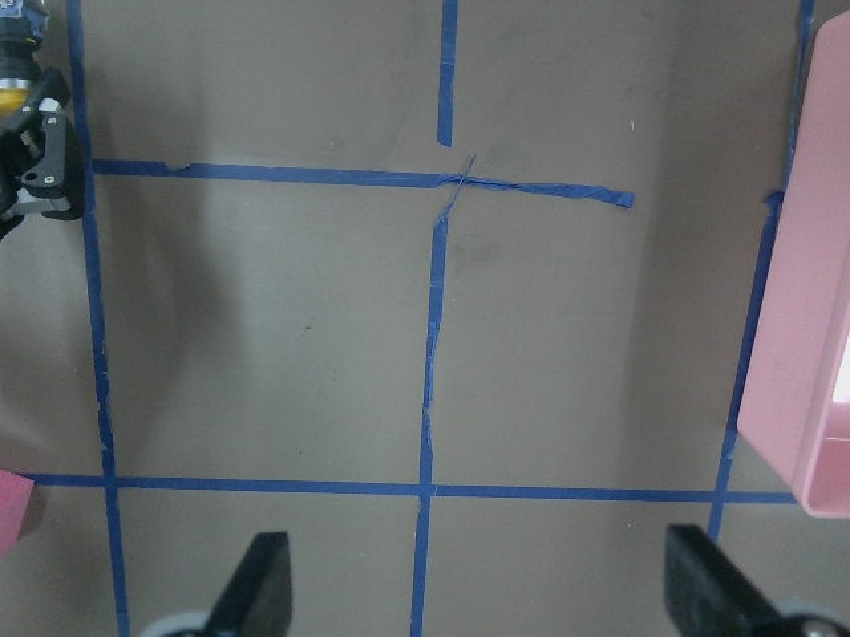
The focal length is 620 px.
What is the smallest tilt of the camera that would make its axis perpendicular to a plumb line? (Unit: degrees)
76

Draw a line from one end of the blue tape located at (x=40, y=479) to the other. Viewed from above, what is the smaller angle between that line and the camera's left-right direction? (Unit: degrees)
1

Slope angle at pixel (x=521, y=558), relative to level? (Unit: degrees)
0

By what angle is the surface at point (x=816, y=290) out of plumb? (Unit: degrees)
6

